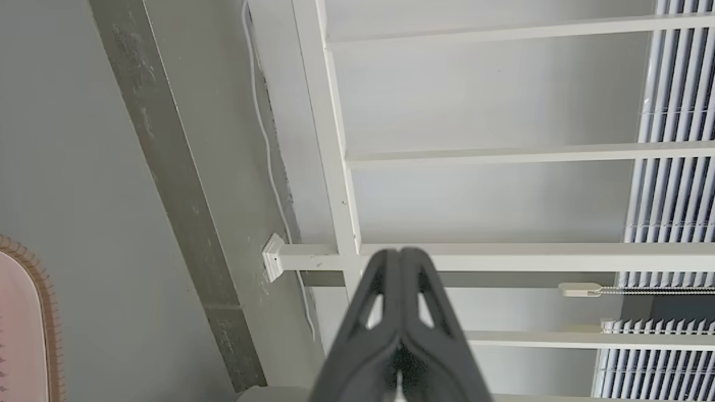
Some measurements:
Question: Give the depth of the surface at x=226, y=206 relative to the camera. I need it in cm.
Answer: Estimated at 83.5 centimetres.

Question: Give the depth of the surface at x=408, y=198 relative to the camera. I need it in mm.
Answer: 1130 millimetres or so.

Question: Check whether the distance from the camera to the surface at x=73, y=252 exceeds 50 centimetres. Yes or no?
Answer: Yes.

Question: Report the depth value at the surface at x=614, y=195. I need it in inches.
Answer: It's roughly 40.7 inches from the lens.

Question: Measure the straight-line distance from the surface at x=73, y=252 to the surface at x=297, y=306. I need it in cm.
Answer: Estimated: 60.0 centimetres.

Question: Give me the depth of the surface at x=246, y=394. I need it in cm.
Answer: It's 77.8 centimetres away.

